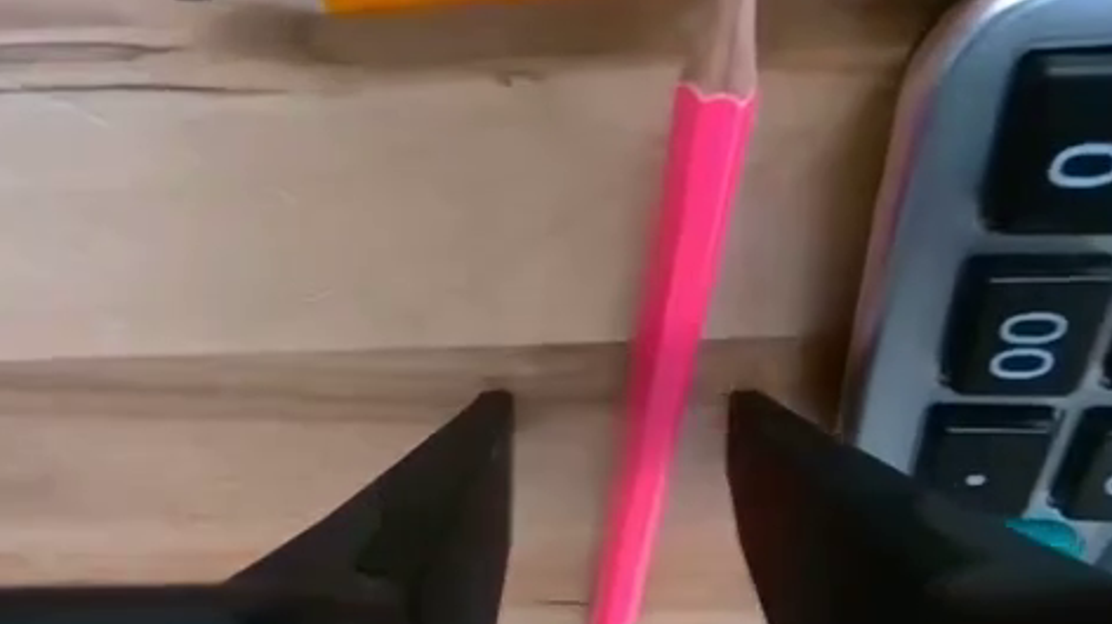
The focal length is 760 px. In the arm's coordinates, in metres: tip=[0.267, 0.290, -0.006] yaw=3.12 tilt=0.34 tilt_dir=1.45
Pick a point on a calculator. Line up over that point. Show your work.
Calculator: pixel (1108, 222)
Where the gripper would land: (630, 422)
Error right in the image ≈ 0.046 m
Error up in the image ≈ 0.040 m
Image right, in the arm's axes = (cos(yaw), sin(yaw)) = (cos(3.12), sin(3.12)) = (-1.000, 0.022)
Image up, in the arm's axes = (-sin(yaw), cos(yaw)) = (-0.022, -1.000)
Move = error right × image right + error up × image up = 0.046 × (-1.000, 0.022) + 0.040 × (-0.022, -1.000) = (-0.047, -0.039) m
New position = tip + move = (0.267, 0.290) + (-0.047, -0.039) = (0.220, 0.251) m
Distance to move = √((-0.047)² + (-0.039)²) = 0.061 m
Lined up before the move (within 0.02 m)? 0.061 ≥ 0.02, so no
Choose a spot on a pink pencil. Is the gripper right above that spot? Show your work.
Pink pencil: pixel (672, 340)
Where the gripper would land: (630, 422)
Error right in the image ≈ 0.003 m
Error up in the image ≈ 0.022 m
Image right, in the arm's axes = (cos(yaw), sin(yaw)) = (cos(3.12), sin(3.12)) = (-1.000, 0.022)
Image up, in the arm's axes = (-sin(yaw), cos(yaw)) = (-0.022, -1.000)
Move = error right × image right + error up × image up = 0.003 × (-1.000, 0.022) + 0.022 × (-0.022, -1.000) = (-0.003, -0.022) m
New position = tip + move = (0.267, 0.290) + (-0.003, -0.022) = (0.264, 0.268) m
Distance to move = √((-0.003)² + (-0.022)²) = 0.022 m
Lined up (within 0.02 m)? 0.022 ≥ 0.02, so no
